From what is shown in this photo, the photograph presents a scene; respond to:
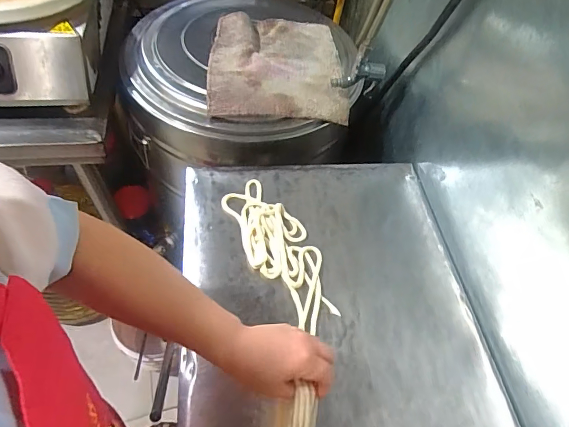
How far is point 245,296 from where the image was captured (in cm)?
54.3

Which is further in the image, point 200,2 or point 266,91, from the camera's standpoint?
point 200,2

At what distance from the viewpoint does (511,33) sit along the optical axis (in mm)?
606

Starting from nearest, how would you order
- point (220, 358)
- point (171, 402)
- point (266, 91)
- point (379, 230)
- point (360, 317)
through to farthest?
point (220, 358) → point (360, 317) → point (379, 230) → point (266, 91) → point (171, 402)

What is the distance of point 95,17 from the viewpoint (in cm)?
69.8

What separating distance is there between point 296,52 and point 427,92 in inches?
10.24

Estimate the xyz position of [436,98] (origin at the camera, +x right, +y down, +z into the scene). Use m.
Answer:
(0.268, -0.203, 0.684)

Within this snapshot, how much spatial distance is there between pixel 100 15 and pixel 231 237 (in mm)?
505

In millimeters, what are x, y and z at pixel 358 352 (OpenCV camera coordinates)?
(93, 173, 528)

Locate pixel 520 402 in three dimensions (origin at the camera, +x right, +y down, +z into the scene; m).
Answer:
(0.281, 0.223, 0.503)

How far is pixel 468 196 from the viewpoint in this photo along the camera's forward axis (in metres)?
0.624

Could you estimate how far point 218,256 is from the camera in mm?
571

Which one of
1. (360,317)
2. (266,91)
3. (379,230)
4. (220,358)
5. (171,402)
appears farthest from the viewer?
(171,402)

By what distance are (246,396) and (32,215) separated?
31.2cm

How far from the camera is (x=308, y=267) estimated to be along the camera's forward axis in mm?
578

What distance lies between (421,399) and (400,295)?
0.127 metres

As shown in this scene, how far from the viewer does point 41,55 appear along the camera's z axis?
0.620 m

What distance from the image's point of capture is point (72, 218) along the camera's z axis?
339 millimetres

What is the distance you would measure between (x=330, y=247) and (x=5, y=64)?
1.919ft

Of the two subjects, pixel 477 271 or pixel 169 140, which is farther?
pixel 169 140

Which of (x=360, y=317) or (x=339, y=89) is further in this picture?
(x=339, y=89)

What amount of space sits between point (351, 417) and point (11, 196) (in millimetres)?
417

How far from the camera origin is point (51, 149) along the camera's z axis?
0.684m
